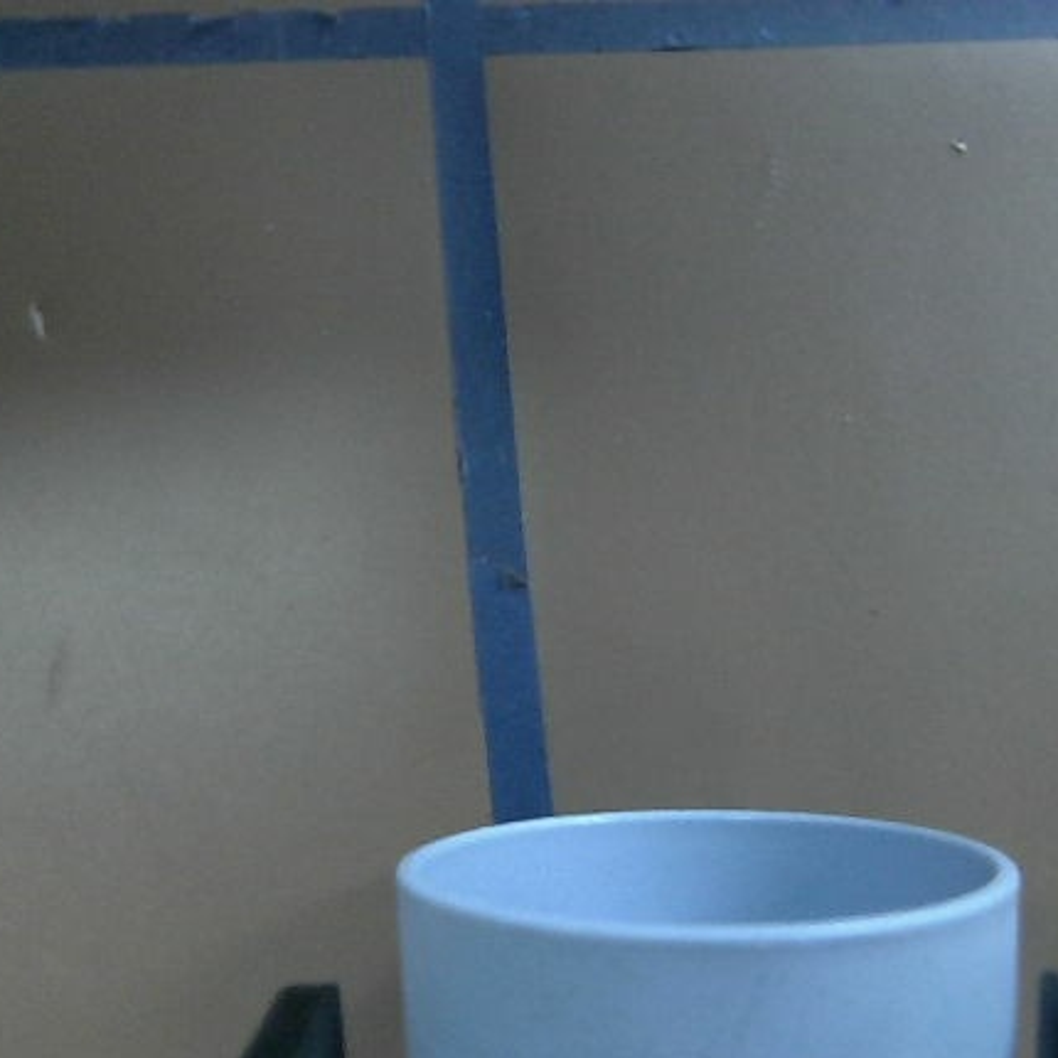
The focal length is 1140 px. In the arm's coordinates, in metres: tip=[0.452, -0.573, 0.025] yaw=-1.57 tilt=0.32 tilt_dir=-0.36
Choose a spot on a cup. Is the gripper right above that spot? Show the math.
Cup: pixel (709, 982)
Going straight down, the gripper lands at: (683, 1005)
Gap right in the picture ≈ -0.001 m
Gap up in the picture ≈ 0.006 m
Picture right, in the arm's axes = (cos(yaw), sin(yaw)) = (cos(-1.57), sin(-1.57)) = (0.001, -1.000)
Picture up, in the arm's axes = (-sin(yaw), cos(yaw)) = (1.000, 0.001)
Move = gap right × picture right + gap up × picture up = -0.001 × (0.001, -1.000) + 0.006 × (1.000, 0.001) = (0.006, 0.001) m
New position = tip + move = (0.452, -0.573) + (0.006, 0.001) = (0.458, -0.572) m
Length of the move = √(0.006² + 0.001²) = 0.006 m
Lined up (within 0.02 m)? 0.006 < 0.02, so yes
